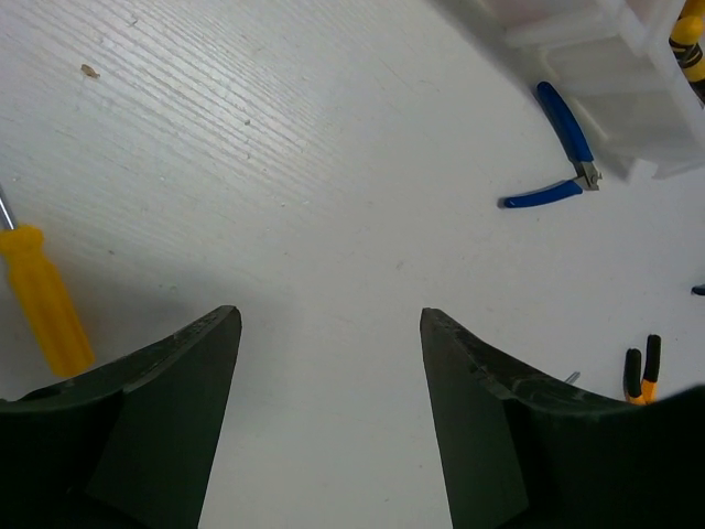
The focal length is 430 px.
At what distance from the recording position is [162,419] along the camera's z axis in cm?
9.0

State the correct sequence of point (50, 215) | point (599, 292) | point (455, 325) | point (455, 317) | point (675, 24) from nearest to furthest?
point (455, 325), point (50, 215), point (675, 24), point (455, 317), point (599, 292)

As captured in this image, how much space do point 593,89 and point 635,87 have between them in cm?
3.0

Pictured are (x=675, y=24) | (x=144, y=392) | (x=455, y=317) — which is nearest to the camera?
(x=144, y=392)

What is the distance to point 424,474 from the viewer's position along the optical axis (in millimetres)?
356

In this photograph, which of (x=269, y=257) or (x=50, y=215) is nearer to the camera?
(x=50, y=215)

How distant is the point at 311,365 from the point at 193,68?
17.9 centimetres

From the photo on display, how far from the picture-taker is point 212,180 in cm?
21.8

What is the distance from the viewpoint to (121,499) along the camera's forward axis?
0.247 feet

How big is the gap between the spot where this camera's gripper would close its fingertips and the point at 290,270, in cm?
10.7

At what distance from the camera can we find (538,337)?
1.275 ft

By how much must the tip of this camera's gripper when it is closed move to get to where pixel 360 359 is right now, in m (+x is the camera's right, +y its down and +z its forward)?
(0.017, 0.045, 0.144)

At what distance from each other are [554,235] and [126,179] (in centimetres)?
32.6

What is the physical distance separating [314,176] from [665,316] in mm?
488

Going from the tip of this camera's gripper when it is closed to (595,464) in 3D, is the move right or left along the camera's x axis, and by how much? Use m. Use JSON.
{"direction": "right", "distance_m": 0.036}

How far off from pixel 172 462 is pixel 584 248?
15.65 inches

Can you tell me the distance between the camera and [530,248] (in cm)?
35.4

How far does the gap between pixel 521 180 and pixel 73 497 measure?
33.4 cm

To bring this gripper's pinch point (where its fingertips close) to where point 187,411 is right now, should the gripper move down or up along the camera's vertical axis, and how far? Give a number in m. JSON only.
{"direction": "down", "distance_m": 0.018}

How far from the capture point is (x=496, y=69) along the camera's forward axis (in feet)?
0.958

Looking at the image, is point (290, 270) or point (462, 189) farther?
point (462, 189)

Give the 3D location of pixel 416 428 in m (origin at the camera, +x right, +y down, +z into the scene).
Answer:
(0.057, 0.125, 0.338)

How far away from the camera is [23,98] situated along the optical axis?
0.174 metres

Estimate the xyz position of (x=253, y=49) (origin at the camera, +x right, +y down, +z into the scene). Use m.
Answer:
(-0.045, -0.109, 0.214)

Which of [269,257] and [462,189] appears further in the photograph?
[462,189]

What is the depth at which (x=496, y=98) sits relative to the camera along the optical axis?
0.298 m

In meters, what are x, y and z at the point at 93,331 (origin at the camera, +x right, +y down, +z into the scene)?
(-0.122, 0.030, 0.208)
